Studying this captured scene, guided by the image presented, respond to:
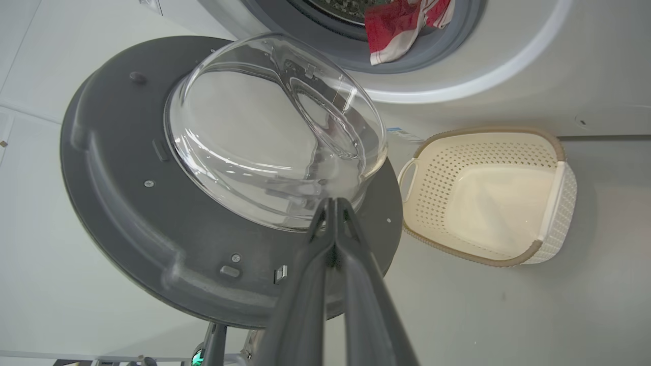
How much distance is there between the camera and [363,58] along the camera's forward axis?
18.00 inches

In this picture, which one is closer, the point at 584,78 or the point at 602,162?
the point at 584,78

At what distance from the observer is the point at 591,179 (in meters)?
0.429

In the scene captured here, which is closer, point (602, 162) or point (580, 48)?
point (580, 48)

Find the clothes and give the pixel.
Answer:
(396, 25)

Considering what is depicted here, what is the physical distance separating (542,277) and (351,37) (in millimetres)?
560

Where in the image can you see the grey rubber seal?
(447, 47)

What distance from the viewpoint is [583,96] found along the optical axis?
32.3 centimetres

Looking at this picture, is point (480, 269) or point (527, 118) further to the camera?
point (480, 269)

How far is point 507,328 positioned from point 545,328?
6.6 centimetres

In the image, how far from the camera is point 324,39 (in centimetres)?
45.9

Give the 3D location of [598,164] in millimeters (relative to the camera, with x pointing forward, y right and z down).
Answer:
(410, 465, -62)

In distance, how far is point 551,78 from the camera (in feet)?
1.030

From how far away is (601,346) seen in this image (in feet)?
1.155

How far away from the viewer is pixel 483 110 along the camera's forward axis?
454 millimetres

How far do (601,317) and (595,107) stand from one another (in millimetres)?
317

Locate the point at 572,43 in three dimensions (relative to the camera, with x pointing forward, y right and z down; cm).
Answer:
(25.9, 26.9, -17.1)

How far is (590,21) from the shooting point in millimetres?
228

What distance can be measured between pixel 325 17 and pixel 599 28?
0.361 meters
